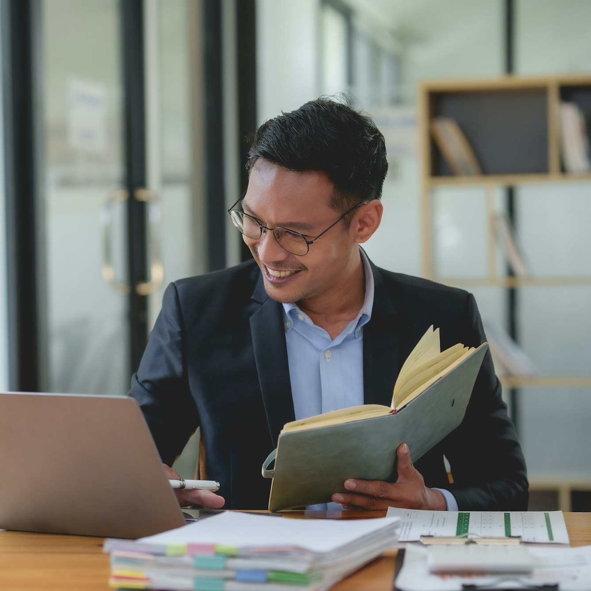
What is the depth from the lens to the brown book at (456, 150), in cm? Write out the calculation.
Edge pixels: (438, 117), (470, 175)
True size parallel to the image plane ≈ 14.5 cm
Size in pixels = √((470 - 438)² + (175 - 117)²) = 66 px
Focal length ≈ 2130 px
Distance = focal length · true size / size in pixels = 2130 · 14.5 / 66 = 468.0 cm
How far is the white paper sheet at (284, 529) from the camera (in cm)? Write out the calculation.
Edge pixels: (137, 541), (398, 518)
True size parallel to the image plane ≈ 29.5 cm
Size in pixels = √((398 - 137)² + (541 - 518)²) = 262 px
Distance = focal length · true size / size in pixels = 2130 · 29.5 / 262 = 239.8 cm
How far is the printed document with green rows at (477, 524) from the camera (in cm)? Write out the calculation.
Edge pixels: (387, 516), (564, 519)
True size parallel to the image plane ≈ 21.1 cm
Size in pixels = √((564 - 387)² + (519 - 516)²) = 177 px
Distance = focal length · true size / size in pixels = 2130 · 21.1 / 177 = 253.9 cm
